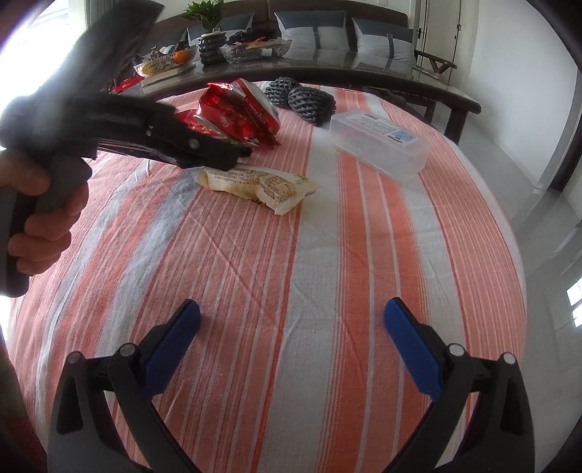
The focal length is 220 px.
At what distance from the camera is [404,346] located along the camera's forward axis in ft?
0.272

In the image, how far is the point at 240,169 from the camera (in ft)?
0.483

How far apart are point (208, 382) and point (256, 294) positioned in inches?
2.11

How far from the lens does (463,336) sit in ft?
0.307

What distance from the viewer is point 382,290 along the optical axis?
4.55 inches

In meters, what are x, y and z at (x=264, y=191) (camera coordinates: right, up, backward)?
(-0.017, 0.032, -0.138)

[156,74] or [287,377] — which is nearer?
[287,377]

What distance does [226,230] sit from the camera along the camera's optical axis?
14.2 cm

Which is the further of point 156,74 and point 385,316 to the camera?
point 156,74

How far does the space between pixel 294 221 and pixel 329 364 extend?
90 mm

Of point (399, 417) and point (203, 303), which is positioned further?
point (203, 303)

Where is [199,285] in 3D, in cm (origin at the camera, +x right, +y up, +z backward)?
(-5.2, -2.5, -11.8)

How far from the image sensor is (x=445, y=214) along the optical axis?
0.497ft

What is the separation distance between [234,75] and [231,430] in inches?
22.28

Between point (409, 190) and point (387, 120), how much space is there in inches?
3.25

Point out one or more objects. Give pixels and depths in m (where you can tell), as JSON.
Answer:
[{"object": "clear plastic box", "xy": [378, 142]}, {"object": "beige wrapper", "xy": [258, 186], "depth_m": 0.138}, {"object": "dark glass table", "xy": [327, 69]}]

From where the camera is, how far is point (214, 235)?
0.140m

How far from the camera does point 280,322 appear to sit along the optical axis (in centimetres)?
10.6
